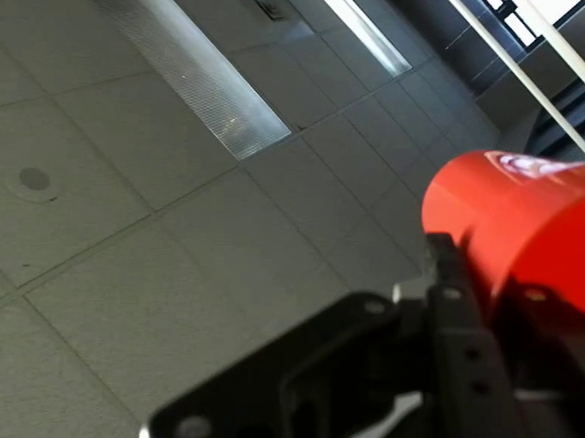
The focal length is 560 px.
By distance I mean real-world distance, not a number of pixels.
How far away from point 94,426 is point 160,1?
228.1 cm

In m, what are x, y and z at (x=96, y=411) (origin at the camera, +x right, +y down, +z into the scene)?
(-0.545, 0.541, 1.630)

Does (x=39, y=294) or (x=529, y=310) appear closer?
(x=529, y=310)

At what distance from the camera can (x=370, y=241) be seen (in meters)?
2.943

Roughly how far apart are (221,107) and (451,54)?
391.2 cm

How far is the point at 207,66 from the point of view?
2.973 metres

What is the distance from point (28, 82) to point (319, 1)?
2877mm

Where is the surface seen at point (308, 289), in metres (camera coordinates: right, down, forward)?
(0.072, 0.308, 2.437)

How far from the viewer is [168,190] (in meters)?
2.284

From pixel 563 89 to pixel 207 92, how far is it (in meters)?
3.946

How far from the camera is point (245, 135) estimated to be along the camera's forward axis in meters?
2.819

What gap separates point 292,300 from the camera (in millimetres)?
2343

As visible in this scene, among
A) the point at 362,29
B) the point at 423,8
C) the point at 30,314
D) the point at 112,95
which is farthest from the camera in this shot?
the point at 423,8

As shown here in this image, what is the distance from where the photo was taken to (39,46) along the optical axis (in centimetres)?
233.8

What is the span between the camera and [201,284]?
210.5 cm

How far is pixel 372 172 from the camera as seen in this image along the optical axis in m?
3.410

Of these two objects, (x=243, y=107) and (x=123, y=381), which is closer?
(x=123, y=381)

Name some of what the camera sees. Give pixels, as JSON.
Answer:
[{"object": "cup", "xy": [482, 201]}]
